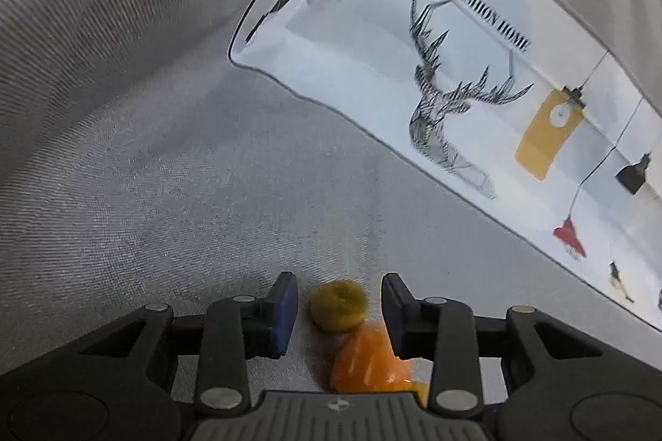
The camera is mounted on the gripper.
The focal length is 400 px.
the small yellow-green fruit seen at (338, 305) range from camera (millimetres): 176
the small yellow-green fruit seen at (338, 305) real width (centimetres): 2.8
